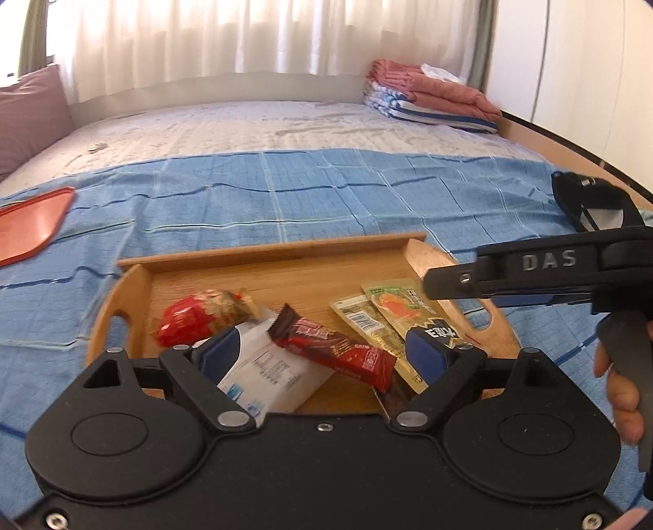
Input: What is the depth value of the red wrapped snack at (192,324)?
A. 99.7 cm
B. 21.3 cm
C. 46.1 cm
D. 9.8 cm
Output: B
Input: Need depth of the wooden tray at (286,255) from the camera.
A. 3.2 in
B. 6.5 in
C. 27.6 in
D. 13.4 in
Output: D
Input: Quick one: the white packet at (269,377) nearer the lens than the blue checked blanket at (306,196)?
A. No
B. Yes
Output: B
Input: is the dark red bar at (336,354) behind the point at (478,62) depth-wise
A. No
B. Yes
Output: A
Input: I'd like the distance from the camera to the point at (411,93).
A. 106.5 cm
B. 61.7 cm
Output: A
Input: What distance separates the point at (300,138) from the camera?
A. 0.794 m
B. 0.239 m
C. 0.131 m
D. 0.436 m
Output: A
